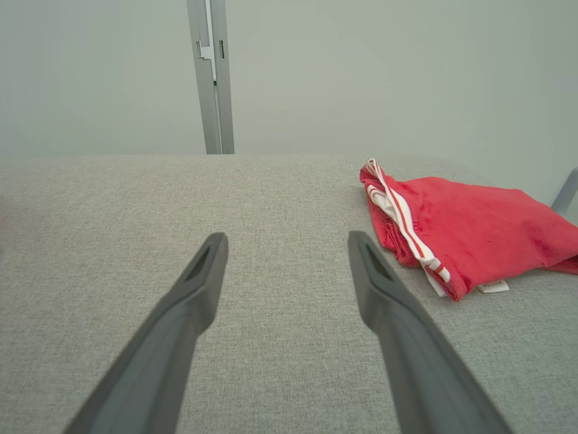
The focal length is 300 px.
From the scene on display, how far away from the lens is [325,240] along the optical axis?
0.287m

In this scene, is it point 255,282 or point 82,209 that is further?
point 82,209

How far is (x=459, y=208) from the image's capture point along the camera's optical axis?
0.980ft

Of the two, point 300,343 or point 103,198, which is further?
point 103,198

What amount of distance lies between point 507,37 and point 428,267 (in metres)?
0.672

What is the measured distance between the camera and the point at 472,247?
261 millimetres

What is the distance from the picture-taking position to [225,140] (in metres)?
0.718

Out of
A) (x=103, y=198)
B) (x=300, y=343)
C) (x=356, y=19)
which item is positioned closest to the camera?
(x=300, y=343)

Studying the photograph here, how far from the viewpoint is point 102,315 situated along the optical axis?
8.18 inches

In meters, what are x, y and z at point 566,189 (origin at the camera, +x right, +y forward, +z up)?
(0.813, 0.890, 0.080)

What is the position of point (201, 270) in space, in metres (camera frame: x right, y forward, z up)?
(-0.026, 0.090, -0.016)

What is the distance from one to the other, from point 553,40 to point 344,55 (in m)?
0.460

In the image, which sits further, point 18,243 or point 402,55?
point 402,55

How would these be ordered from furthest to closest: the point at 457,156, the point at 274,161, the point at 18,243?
1. the point at 457,156
2. the point at 274,161
3. the point at 18,243

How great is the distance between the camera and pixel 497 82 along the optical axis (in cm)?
69.0

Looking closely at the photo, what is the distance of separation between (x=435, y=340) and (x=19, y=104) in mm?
884

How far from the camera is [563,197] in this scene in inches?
35.60

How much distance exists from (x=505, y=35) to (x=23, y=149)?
111.8 centimetres

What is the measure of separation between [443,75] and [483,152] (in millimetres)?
250

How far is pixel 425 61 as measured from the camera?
65.0 cm

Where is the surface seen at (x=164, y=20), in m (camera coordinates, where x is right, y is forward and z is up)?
(-0.242, 0.564, 0.382)

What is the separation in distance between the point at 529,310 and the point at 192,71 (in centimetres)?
66.8

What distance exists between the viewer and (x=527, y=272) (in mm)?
276
